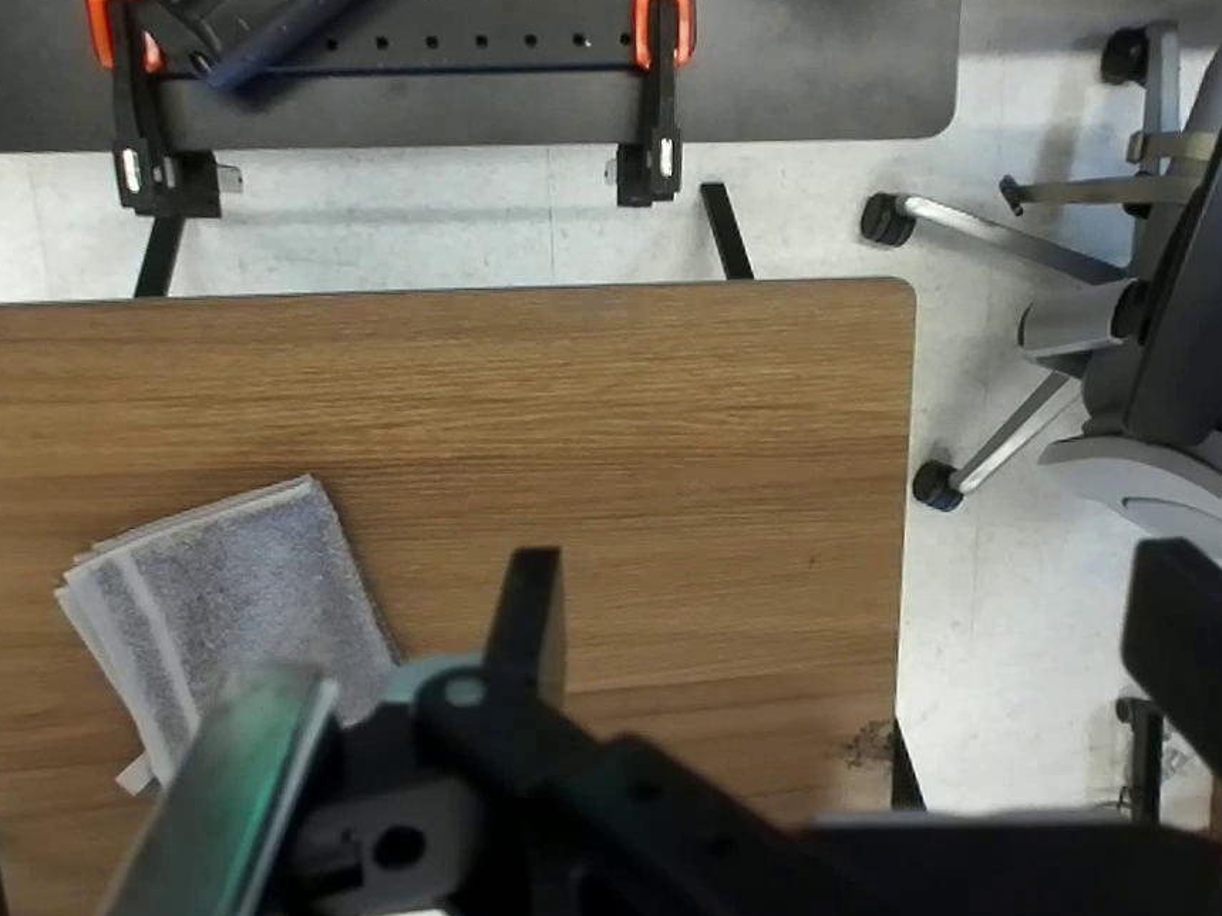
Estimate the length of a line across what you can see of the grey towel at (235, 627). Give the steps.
Real size: about 16.7 cm
Edges: (105, 673), (362, 584)
Size in the image = sqrt((362 - 105)^2 + (673 - 584)^2) = 272 px
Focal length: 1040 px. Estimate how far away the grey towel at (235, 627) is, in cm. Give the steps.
Depth = focal length * real size / size in the image = 1040 * 16.7 / 272 = 63.9 cm
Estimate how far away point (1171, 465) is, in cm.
87.3
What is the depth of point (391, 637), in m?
0.69
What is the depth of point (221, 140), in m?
0.61
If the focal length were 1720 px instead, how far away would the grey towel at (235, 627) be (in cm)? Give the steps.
Depth = focal length * real size / size in the image = 1720 * 16.7 / 272 = 105.6 cm
